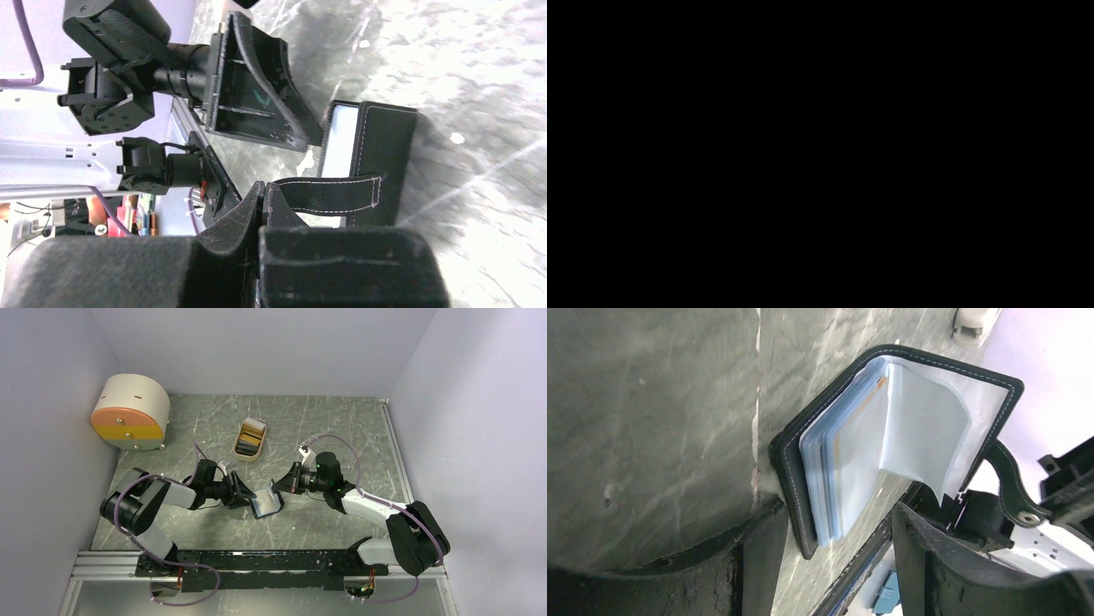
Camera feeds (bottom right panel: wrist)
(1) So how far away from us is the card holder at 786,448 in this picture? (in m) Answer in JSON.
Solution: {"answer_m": 0.13}
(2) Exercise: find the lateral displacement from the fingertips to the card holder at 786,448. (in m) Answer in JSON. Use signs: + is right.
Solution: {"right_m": -0.02}
